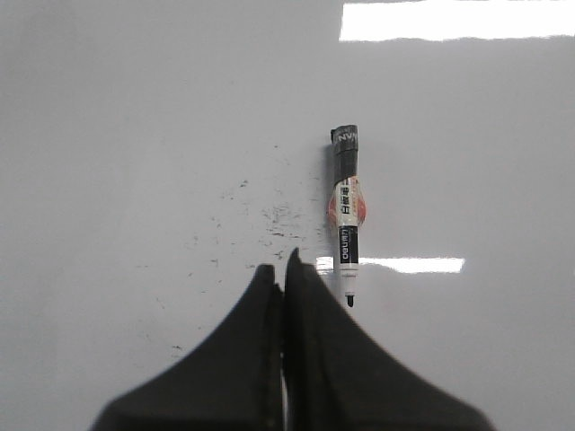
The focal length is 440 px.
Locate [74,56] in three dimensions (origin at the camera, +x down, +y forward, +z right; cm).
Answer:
(-12.0, 38.3, -18.5)

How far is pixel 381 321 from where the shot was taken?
0.330m

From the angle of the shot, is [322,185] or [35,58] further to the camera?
[35,58]

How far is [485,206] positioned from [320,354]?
12.24 inches

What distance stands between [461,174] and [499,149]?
0.125ft

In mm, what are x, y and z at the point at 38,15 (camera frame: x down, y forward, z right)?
(-160, 394, -222)

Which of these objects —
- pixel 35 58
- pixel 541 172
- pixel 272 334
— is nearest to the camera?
pixel 272 334

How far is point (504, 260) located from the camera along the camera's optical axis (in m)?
0.338

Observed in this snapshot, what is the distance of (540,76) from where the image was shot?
369 mm

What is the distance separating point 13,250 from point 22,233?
0.046 ft

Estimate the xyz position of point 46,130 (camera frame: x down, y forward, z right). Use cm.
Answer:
(-5.4, 36.9, -20.1)

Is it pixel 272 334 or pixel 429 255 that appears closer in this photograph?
pixel 272 334

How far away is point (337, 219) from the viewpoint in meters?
0.326

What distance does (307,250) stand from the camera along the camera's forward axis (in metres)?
0.343

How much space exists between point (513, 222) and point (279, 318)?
297 millimetres

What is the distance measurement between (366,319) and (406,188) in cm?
10.7

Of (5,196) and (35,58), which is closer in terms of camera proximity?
(5,196)

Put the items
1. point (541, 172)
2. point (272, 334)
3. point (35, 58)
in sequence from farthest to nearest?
point (35, 58)
point (541, 172)
point (272, 334)

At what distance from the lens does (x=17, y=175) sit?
14.21 inches

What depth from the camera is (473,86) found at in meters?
0.368

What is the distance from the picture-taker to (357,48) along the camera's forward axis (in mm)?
378

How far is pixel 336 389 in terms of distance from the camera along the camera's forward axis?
0.063 metres

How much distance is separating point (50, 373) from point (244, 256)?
16.2 centimetres
